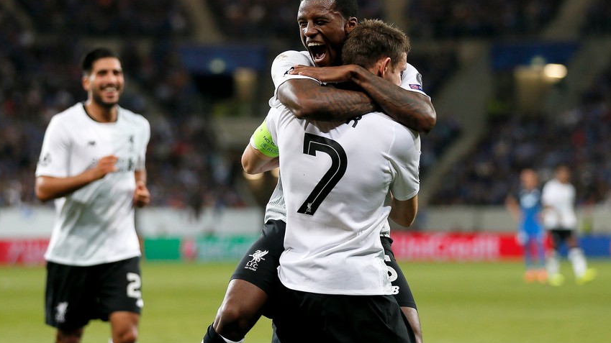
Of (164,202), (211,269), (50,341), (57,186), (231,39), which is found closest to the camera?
(57,186)

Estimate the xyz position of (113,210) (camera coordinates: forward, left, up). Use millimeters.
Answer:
(12931, 1332, -269)

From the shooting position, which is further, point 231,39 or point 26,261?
point 231,39

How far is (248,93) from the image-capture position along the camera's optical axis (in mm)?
77062

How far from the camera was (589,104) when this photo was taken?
69927 millimetres

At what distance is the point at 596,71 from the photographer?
7211 cm

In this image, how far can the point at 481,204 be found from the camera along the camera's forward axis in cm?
6425

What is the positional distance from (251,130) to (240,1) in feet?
24.3

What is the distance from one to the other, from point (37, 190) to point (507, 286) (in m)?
23.7

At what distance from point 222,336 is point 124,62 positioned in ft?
203

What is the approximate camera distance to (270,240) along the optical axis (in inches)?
345

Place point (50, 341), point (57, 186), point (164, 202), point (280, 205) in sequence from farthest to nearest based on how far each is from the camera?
point (164, 202) → point (50, 341) → point (57, 186) → point (280, 205)

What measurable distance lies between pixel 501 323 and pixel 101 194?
11.1 meters

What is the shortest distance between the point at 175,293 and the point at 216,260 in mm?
23072

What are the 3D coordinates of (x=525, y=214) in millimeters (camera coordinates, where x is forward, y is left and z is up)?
(39528, -4669, -915)

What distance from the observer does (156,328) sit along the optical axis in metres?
22.5

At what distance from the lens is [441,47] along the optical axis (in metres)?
74.6

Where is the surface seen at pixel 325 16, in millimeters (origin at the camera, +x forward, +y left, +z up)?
(8062, -87, 672)

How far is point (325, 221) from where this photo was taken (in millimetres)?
7848

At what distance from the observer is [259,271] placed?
856cm

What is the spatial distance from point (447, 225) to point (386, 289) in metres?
55.0

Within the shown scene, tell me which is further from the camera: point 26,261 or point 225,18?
point 225,18
